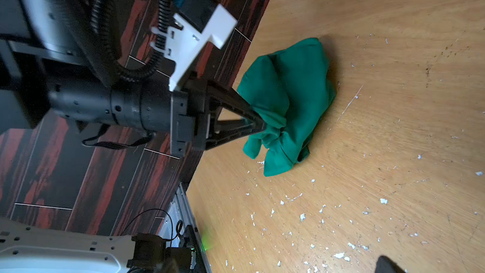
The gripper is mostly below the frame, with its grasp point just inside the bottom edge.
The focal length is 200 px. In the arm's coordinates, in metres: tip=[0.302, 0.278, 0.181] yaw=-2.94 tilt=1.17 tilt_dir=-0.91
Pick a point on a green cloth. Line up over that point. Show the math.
Green cloth: at (287, 89)
Where the gripper would land: (394, 267)
Error right in the picture: about -0.082 m
Error up in the picture: about 0.247 m
Picture right, in the arm's axes = (cos(yaw), sin(yaw)) = (cos(-2.94), sin(-2.94)) = (-0.980, -0.200)
Picture up, in the arm's axes = (-sin(yaw), cos(yaw)) = (0.200, -0.980)
Move = error right * picture right + error up * picture up = -0.082 * (-0.980, -0.200) + 0.247 * (0.200, -0.980) = (0.130, -0.226) m
Goal = tip + move = (0.302, 0.278) + (0.130, -0.226) = (0.432, 0.052) m
Distance to move = sqrt(0.130^2 + (-0.226)^2) = 0.261 m
Lined up to begin with (within 0.02 m)? 0.261 >= 0.02, so no
